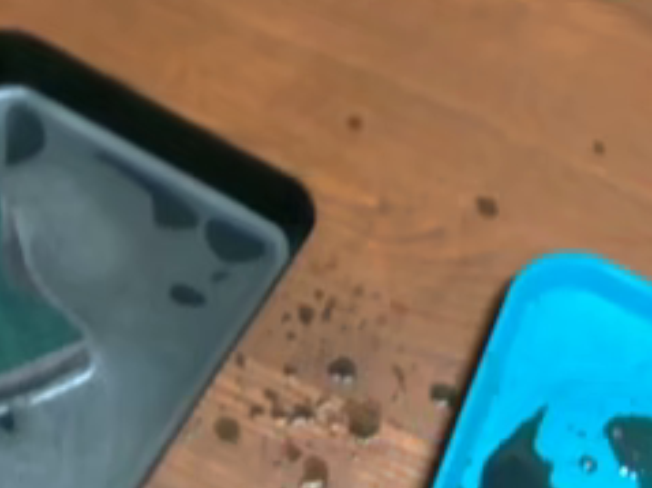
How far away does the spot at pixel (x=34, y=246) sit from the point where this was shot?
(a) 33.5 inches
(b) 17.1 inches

(b)

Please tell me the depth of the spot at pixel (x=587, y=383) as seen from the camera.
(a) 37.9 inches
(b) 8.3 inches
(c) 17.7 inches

(c)

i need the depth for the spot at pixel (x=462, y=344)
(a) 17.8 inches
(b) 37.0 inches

(a)

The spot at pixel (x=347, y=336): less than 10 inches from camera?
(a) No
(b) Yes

(a)

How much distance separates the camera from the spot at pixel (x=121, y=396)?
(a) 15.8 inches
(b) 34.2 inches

(a)

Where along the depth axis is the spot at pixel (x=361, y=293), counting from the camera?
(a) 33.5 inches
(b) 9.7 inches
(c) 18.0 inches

(c)

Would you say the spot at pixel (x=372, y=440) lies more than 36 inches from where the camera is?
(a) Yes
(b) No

(b)

